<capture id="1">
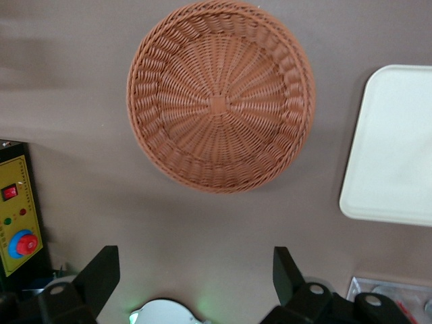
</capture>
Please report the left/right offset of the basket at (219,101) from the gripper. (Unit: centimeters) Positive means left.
-1.7

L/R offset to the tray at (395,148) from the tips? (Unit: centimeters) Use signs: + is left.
-31.4

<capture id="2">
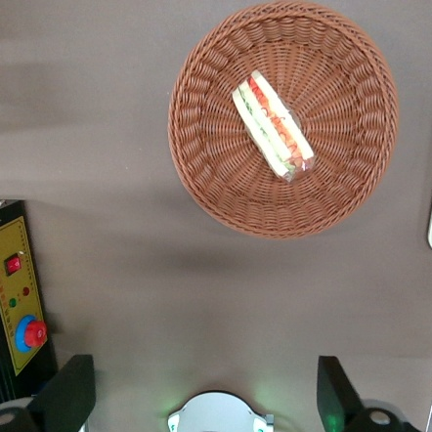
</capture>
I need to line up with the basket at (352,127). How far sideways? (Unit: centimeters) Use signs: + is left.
-17.3

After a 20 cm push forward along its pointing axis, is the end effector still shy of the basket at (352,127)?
Yes.

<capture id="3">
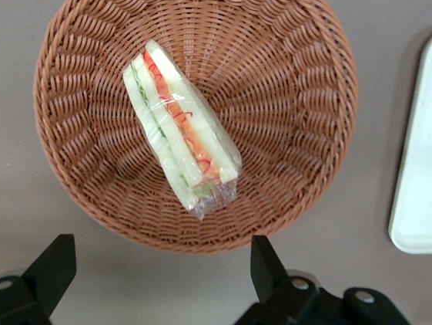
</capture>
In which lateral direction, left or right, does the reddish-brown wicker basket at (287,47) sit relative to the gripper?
right

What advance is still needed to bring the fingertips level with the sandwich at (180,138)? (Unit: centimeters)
7.4

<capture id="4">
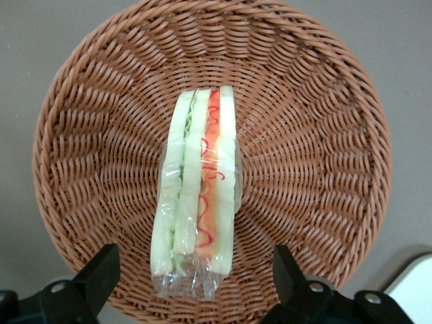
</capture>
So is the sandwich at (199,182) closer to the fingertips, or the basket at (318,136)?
sandwich

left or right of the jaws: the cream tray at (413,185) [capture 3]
right

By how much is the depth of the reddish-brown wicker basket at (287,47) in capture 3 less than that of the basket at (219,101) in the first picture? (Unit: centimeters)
15.9

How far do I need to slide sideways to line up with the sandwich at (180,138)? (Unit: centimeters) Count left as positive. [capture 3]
-0.7

